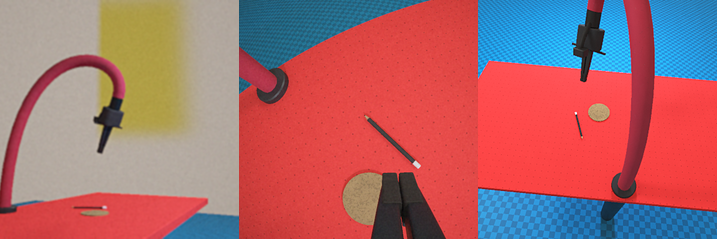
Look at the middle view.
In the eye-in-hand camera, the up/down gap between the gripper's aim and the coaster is 133 millimeters down.
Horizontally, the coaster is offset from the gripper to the left.
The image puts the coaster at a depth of 308 millimeters.
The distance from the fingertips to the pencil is 216 millimeters.
